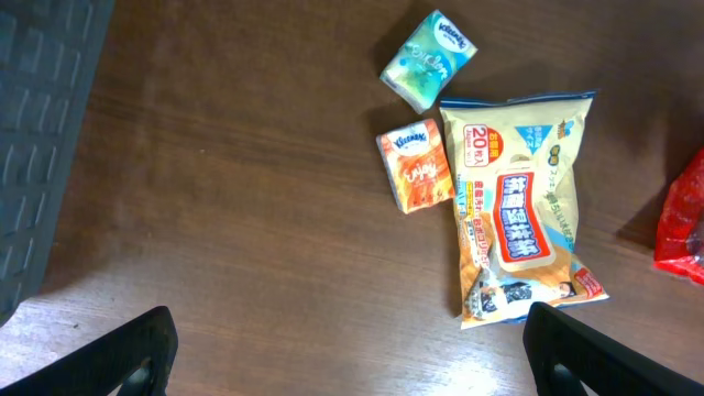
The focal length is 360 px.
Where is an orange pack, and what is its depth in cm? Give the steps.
Pixel: (411, 149)
Edge pixels: (404, 126), (430, 206)
Span in the image = √((430 − 404)² + (206 − 126)²) = 84 px
Actual span ≈ 7.5 cm
Depth = focal length × actual span / span in the image = 360 × 7.5 / 84 = 32.1 cm
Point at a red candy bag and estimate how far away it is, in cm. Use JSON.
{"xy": [680, 226], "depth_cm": 35.7}
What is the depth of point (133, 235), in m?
0.321
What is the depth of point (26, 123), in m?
0.240
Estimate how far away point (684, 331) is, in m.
0.396
